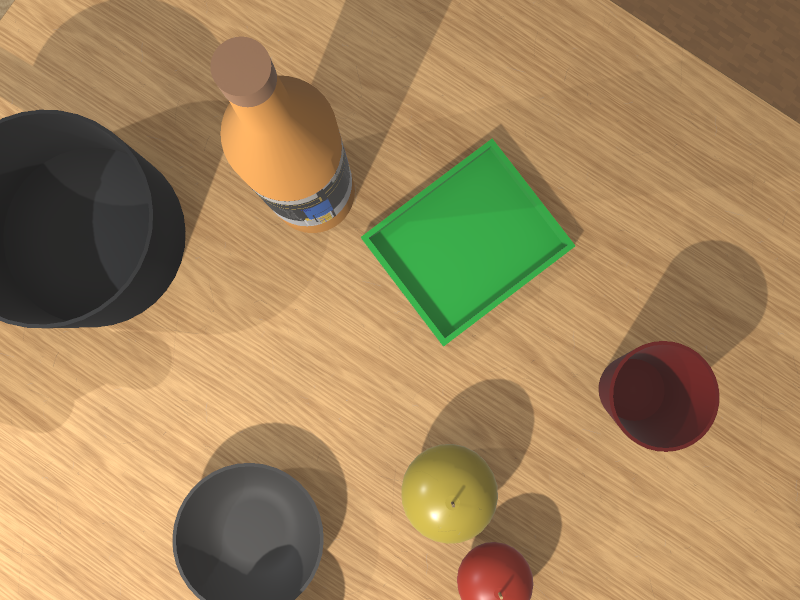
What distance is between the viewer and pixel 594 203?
660 millimetres

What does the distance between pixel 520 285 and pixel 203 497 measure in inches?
12.97

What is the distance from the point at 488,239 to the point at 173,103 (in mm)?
311

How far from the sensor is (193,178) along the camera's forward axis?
661 millimetres

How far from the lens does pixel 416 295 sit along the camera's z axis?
25.69 inches

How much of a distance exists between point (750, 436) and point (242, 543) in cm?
45.8

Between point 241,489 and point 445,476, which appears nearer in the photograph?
point 445,476

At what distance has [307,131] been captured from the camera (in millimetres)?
442

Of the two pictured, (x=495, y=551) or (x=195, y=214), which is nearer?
(x=495, y=551)

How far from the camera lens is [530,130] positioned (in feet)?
2.179

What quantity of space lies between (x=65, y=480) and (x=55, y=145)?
0.294m

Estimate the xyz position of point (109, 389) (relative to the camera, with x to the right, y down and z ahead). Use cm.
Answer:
(-25.8, 8.0, 65.0)

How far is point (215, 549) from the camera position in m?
0.637

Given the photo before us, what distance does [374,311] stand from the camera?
0.655 metres

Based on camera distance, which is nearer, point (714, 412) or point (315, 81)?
point (714, 412)

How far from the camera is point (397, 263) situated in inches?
25.75

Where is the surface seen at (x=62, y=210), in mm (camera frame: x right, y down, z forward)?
(-302, -80, 655)

